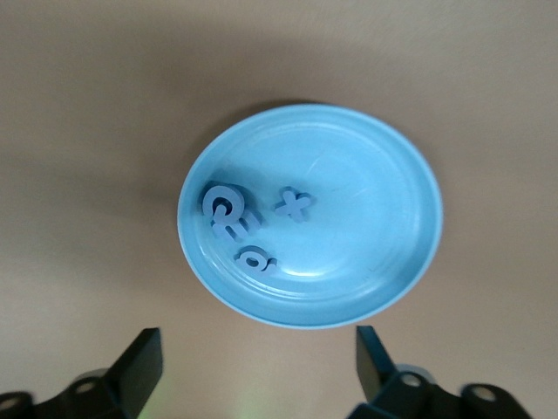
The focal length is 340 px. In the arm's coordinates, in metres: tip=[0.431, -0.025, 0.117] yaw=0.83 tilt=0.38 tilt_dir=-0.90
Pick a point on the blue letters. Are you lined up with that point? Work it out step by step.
Blue letters: pixel (248, 227)
Spot straight below the gripper: (274, 217)
Offset right in the image ≈ -0.020 m
Offset up in the image ≈ -0.008 m
Image right, in the arm's axes = (cos(yaw), sin(yaw)) = (cos(0.83), sin(0.83)) = (0.675, 0.738)
Image up, in the arm's axes = (-sin(yaw), cos(yaw)) = (-0.738, 0.675)
Move = offset right * image right + offset up * image up = -0.020 * (0.675, 0.738) + (-0.008) * (-0.738, 0.675) = (-0.008, -0.020) m
New position = tip + move = (0.431, -0.025) + (-0.008, -0.020) = (0.423, -0.045) m
Distance to move = sqrt((-0.008)^2 + (-0.020)^2) = 0.022 m
Lined up (within 0.02 m)? 0.022 >= 0.02, so no
